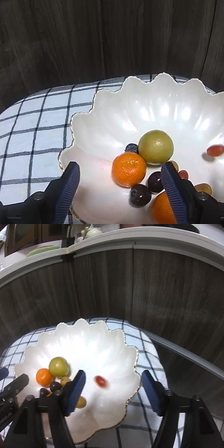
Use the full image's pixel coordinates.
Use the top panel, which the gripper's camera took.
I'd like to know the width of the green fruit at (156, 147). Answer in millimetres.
47 millimetres
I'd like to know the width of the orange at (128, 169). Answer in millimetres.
44 millimetres
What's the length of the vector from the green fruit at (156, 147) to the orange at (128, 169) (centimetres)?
4.4 centimetres
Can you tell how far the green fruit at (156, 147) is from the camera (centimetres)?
19.7 centimetres
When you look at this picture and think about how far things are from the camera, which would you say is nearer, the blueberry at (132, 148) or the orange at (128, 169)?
The orange
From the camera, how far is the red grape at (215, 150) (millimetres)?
202 millimetres
